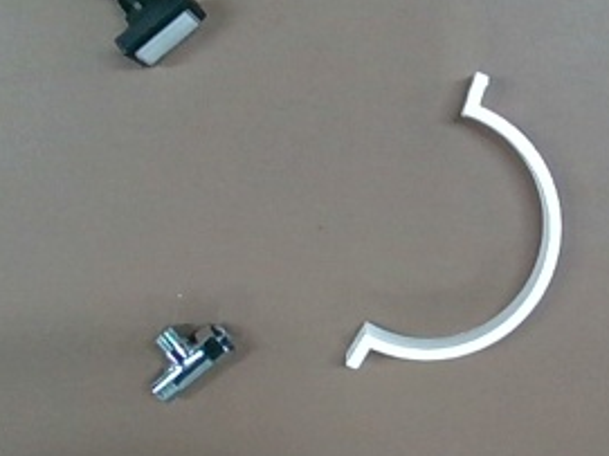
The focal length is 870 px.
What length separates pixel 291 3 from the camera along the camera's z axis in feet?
1.781

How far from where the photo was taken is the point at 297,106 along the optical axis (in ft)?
1.798

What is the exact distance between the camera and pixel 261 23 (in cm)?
54.6

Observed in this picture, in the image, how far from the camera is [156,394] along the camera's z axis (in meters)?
0.557

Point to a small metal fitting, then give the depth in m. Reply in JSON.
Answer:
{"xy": [185, 360], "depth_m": 0.550}

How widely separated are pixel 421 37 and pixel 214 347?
230 mm

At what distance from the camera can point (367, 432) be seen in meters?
0.562

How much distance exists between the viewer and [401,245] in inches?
21.63

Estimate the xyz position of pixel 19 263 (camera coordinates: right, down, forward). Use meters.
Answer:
(-0.183, 0.024, 0.572)

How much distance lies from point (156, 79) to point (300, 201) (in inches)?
4.53

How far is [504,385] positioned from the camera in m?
0.551

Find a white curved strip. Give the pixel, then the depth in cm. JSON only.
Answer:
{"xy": [551, 234], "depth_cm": 52.8}

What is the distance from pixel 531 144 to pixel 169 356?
0.858 ft

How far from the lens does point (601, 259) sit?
53.9cm

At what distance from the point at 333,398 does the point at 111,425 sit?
0.490 ft

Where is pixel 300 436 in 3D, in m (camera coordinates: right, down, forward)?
(-0.003, 0.138, 0.566)
